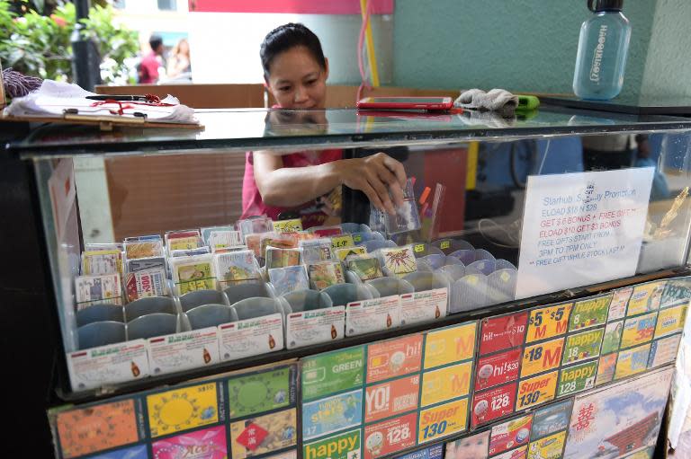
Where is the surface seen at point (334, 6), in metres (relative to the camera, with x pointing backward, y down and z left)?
(-2.75, -1.24, 0.06)

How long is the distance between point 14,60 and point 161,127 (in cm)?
314

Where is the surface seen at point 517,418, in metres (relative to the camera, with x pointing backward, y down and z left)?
(-1.04, 0.40, -0.36)

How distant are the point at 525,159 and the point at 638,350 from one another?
2.05 meters

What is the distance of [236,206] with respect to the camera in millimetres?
2297

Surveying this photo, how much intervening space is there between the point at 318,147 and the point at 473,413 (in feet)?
2.06

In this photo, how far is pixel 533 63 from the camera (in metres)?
1.82

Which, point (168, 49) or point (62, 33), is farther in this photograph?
point (168, 49)

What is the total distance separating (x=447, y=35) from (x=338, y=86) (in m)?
0.74

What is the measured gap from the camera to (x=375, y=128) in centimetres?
80

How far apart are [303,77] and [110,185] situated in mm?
1012

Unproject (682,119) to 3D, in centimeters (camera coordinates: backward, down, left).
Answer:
(-102, -23, -70)

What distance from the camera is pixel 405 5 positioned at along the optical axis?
8.42ft

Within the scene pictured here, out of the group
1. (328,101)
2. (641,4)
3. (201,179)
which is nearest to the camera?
(641,4)

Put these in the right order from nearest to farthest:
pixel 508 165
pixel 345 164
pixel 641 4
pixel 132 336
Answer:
pixel 132 336 → pixel 345 164 → pixel 641 4 → pixel 508 165

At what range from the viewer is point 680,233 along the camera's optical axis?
1179mm

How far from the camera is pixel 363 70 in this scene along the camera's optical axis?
277 cm

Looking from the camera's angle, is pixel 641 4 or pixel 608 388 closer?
pixel 608 388

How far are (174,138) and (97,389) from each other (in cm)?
36

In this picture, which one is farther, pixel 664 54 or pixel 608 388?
pixel 664 54

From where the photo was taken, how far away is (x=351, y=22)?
9.27ft

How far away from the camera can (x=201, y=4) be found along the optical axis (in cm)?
246

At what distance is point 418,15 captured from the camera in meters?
2.48
